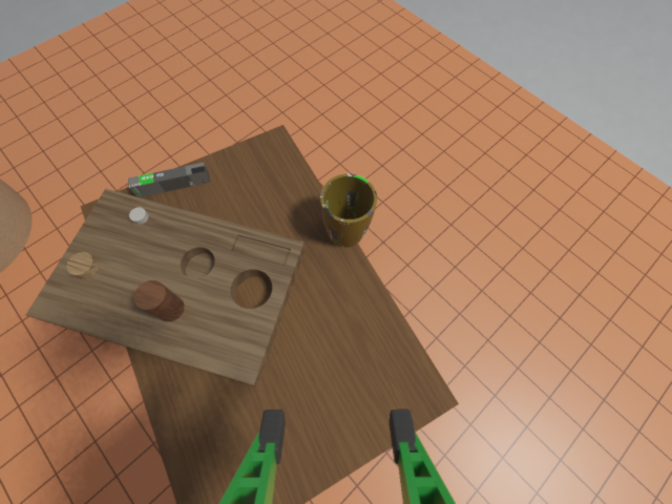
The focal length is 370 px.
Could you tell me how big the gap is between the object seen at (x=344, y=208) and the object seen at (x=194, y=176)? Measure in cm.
about 13 cm
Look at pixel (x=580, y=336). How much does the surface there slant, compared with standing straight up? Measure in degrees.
about 90 deg
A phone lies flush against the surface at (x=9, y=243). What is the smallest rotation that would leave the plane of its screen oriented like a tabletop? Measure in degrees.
about 87 deg
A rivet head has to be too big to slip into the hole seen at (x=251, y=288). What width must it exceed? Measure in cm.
about 4 cm
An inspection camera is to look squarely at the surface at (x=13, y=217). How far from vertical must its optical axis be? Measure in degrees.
about 87 deg
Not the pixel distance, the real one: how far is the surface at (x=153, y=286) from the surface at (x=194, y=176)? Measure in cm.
about 14 cm
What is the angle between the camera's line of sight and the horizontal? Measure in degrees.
about 66 deg
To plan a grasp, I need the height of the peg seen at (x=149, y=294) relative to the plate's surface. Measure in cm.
about 4 cm
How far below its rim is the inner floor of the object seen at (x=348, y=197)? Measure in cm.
about 6 cm
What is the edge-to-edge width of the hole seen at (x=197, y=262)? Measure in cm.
about 3 cm
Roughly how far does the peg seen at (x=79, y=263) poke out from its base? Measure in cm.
about 1 cm
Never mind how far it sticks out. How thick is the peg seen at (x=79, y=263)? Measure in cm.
about 2 cm
